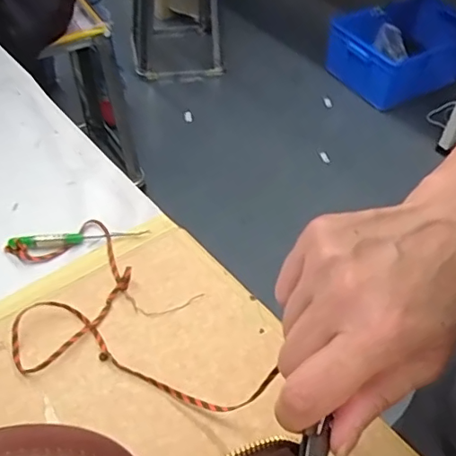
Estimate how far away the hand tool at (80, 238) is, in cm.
51.8
